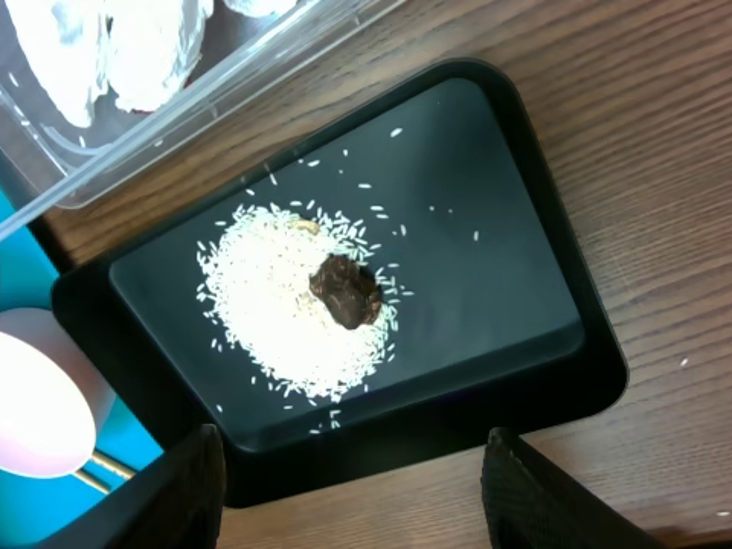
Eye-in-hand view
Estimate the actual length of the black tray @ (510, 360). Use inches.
Measured end to end, the black tray @ (510, 360) is approximately 10.8in.
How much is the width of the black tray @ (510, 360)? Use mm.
In reality, the black tray @ (510, 360) is 192mm wide.
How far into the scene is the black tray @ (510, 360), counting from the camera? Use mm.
The z-distance from the camera to the black tray @ (510, 360) is 288mm.
